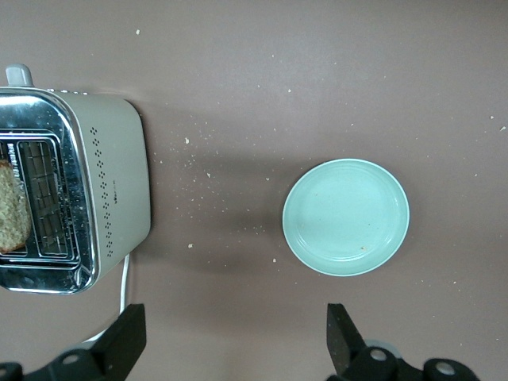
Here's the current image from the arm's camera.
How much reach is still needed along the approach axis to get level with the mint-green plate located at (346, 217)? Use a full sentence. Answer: Along where the gripper points, the separation between its tips and the mint-green plate located at (346, 217) is 34.3 centimetres.
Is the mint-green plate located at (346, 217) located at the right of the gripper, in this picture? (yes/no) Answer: yes
